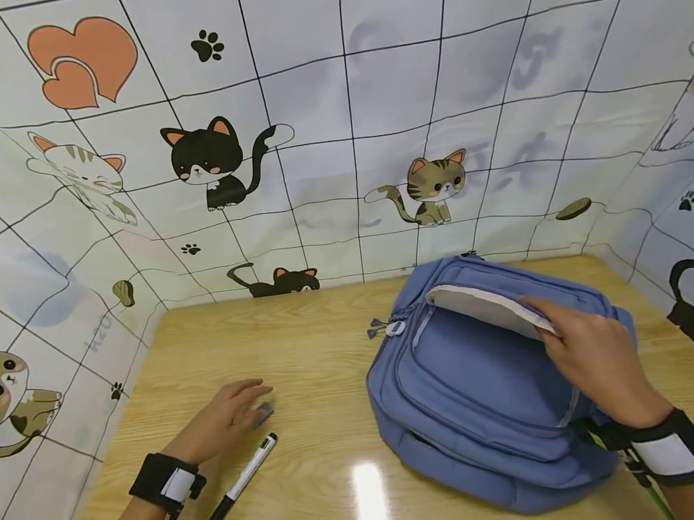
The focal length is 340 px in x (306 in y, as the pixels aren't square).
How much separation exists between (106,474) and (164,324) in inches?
13.31

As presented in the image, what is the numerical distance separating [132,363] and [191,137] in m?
0.502

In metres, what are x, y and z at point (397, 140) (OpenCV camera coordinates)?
(0.076, -0.205, 0.543)

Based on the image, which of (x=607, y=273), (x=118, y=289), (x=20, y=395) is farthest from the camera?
(x=607, y=273)

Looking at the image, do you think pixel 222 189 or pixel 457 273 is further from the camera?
pixel 457 273

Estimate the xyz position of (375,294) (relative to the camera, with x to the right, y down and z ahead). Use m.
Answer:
(0.062, 0.086, 0.771)

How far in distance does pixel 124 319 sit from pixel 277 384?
32.9cm

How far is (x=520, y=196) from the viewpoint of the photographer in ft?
2.220

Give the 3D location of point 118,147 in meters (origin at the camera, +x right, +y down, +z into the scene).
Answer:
(-0.304, -0.167, 0.430)

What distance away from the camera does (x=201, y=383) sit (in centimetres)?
63.0

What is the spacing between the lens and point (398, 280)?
789 millimetres

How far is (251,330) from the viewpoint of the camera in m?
0.729

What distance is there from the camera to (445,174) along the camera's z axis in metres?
0.622

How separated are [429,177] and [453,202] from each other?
9.2 cm

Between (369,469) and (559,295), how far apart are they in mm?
440

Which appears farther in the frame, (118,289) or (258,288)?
(258,288)

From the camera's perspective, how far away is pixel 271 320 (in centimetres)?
74.9

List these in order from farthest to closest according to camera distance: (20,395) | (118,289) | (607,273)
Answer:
(607,273)
(118,289)
(20,395)

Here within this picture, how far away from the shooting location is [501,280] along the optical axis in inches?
25.75

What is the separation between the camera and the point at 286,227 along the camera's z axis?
642 mm

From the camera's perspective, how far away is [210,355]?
0.685 meters

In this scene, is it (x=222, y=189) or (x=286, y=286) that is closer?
(x=222, y=189)

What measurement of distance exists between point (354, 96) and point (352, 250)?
0.339 metres
